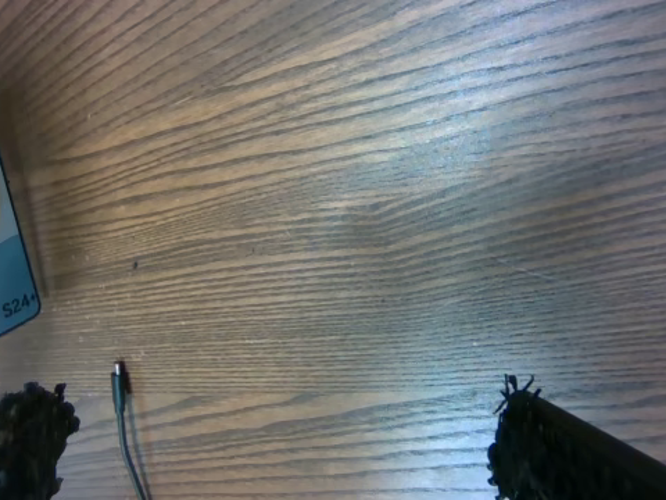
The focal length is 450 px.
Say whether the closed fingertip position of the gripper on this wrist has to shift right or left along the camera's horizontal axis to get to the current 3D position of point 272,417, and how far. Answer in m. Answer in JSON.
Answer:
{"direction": "left", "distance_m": 0.024}

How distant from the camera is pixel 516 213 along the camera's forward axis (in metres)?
0.185

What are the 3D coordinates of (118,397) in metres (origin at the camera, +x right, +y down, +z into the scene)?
(-0.138, 0.095, 0.277)

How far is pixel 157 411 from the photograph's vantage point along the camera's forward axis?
0.919 feet

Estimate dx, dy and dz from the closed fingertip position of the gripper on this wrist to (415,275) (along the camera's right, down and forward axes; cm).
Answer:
(4.6, -2.3, 11.0)

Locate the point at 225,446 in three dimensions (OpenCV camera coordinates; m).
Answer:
(-0.065, 0.118, 0.266)

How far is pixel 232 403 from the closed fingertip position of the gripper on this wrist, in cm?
17.8

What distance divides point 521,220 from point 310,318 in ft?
0.347

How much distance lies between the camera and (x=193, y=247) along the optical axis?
0.793 ft

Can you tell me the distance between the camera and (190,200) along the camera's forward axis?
235 mm

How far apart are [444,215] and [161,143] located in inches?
5.91

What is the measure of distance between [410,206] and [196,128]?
0.375 feet

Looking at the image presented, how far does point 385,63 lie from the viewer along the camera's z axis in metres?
0.188

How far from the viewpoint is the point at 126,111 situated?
9.32 inches

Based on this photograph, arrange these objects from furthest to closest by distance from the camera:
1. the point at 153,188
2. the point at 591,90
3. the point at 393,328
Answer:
the point at 153,188 > the point at 393,328 > the point at 591,90

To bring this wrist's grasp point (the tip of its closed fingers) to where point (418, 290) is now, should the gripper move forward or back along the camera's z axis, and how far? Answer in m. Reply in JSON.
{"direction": "forward", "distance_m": 0.111}

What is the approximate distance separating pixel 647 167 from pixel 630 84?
0.029 metres

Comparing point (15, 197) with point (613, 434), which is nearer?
point (613, 434)

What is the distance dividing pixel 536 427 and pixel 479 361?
0.121 meters

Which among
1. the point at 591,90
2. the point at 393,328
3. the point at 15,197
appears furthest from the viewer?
the point at 15,197

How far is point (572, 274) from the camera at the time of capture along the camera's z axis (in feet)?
0.602

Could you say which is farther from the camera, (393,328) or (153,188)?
(153,188)

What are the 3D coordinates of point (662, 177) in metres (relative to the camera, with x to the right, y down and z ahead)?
(0.114, -0.025, 0.167)

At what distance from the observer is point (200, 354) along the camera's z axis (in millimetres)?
257

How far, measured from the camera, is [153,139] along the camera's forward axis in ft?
0.770

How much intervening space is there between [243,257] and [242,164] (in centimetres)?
4.8

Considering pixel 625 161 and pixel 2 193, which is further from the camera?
pixel 2 193
